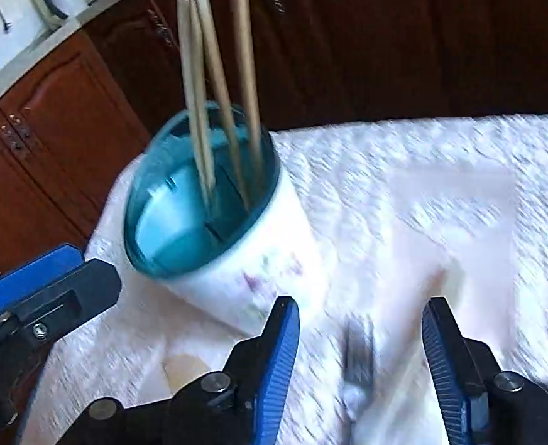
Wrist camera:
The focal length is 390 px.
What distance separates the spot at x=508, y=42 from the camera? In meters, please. 0.664
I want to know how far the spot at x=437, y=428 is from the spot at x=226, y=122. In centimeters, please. 23.9
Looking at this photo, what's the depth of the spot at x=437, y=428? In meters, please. 0.193
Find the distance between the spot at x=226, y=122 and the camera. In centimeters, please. 25.9
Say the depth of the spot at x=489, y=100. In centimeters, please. 80.4
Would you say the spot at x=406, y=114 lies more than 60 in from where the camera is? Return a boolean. False
